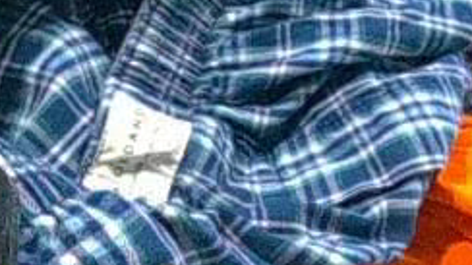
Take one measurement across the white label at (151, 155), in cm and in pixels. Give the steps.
Actual span ≈ 2.4 cm
Opposite edges: (102, 139), (179, 165)
Span in pixels = √((179 - 102)² + (165 - 139)²) = 81 px
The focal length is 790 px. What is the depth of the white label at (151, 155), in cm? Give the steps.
Distance = focal length × actual span / span in pixels = 790 × 2.4 / 81 = 23.4 cm
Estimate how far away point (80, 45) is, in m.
0.253
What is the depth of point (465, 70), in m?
0.286
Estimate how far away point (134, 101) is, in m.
0.236
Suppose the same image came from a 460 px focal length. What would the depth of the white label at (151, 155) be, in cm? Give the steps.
Distance = focal length × actual span / span in pixels = 460 × 2.4 / 81 = 13.6 cm
